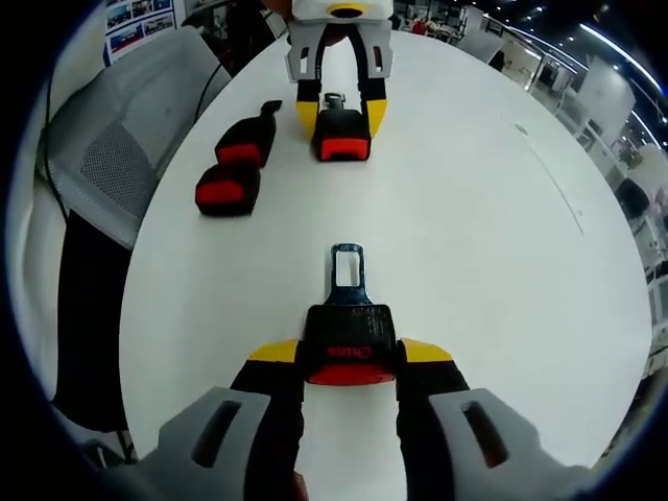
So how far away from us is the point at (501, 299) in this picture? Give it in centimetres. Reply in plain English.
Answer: 15.1 centimeters, roughly.
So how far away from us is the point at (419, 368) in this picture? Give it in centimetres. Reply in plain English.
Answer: 7.9 centimeters, roughly.
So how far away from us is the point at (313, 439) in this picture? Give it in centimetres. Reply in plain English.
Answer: 10.0 centimeters, roughly.
